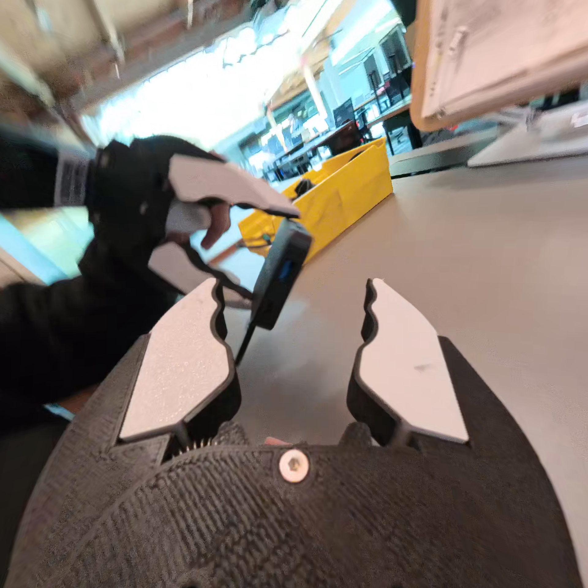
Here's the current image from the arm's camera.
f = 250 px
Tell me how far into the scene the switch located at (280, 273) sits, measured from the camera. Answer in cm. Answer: 12.9 cm
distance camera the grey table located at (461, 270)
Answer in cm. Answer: 24.4 cm
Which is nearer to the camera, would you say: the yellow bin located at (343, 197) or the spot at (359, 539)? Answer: The spot at (359, 539)
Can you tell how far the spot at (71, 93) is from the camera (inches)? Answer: 150.3 in
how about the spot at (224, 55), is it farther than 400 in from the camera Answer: No
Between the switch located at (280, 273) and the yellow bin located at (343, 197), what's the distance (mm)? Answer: 373 mm
